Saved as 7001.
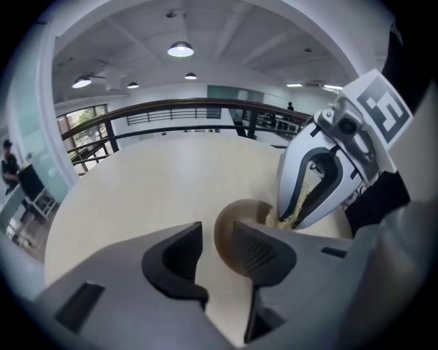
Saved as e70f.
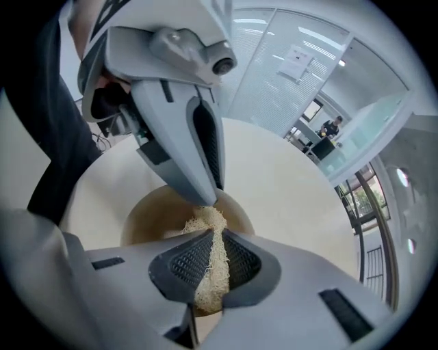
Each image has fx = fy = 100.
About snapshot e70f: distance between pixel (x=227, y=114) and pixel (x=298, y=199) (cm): 194.5
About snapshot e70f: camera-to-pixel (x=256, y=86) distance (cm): 115.8
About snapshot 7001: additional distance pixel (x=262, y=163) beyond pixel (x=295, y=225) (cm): 27.9
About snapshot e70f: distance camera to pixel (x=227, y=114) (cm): 173.3
